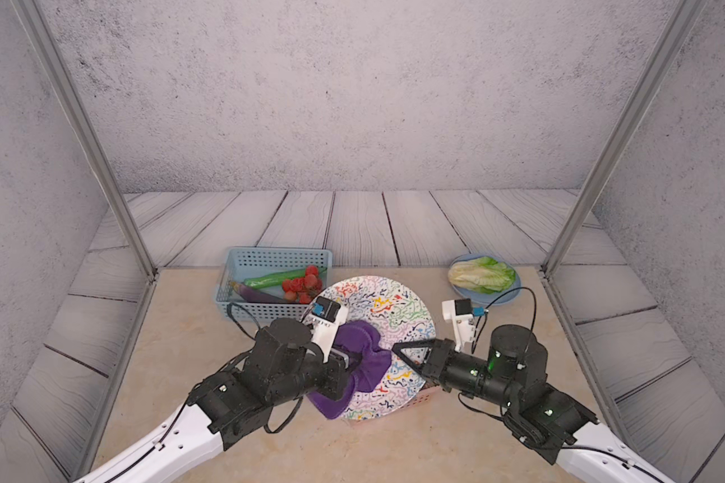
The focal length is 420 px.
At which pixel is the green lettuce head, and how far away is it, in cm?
(488, 275), 113.1 cm
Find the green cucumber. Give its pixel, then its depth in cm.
(309, 272), 116.9 cm
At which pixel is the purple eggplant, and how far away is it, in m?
(250, 292), 1.161 m
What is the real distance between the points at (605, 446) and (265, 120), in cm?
86.2
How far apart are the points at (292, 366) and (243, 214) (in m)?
0.68
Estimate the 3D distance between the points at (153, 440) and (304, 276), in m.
0.72
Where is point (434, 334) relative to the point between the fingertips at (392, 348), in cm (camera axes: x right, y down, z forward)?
6.6, -2.4, -1.6
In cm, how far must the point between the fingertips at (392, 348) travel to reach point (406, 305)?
8.1
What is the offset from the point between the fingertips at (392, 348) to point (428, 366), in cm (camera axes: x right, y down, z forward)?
3.9, 1.7, -8.2
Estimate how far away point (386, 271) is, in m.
1.25
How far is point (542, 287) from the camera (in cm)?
120.9
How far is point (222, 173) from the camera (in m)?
1.04
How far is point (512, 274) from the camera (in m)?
1.14
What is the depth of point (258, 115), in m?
0.94
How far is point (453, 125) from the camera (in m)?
0.95
